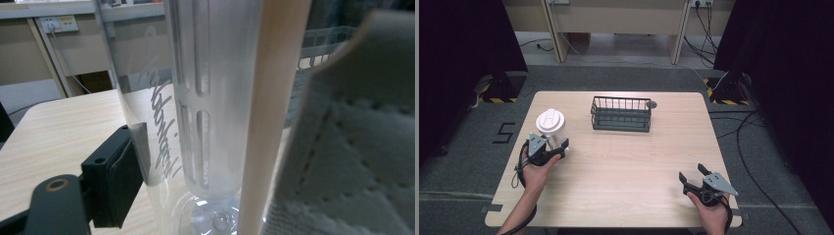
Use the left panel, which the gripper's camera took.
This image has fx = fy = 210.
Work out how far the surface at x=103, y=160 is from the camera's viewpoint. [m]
Close to 0.074 m.
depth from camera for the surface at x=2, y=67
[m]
Around 1.213 m.
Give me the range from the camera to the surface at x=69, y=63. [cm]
It's roughly 136.2 cm from the lens.
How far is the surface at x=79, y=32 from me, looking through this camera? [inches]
51.2 in.
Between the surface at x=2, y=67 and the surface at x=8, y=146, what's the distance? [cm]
Around 134.6 cm.
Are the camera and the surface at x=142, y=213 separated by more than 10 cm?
Yep
